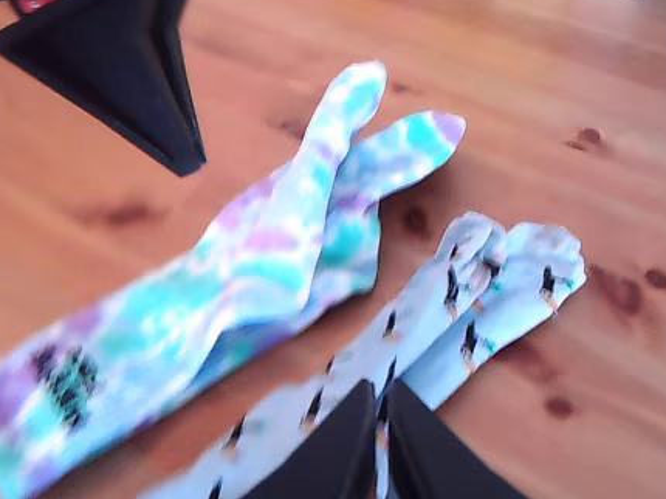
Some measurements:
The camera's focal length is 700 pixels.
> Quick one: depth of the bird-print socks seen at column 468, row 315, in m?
roughly 0.373m
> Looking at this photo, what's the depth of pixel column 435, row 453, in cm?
roughly 10.0cm
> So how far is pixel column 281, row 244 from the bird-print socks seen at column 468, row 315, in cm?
roughly 11.2cm
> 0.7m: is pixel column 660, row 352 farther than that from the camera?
no
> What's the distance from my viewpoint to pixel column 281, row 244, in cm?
roughly 39.6cm
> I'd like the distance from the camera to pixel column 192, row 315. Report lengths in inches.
roughly 15.3in
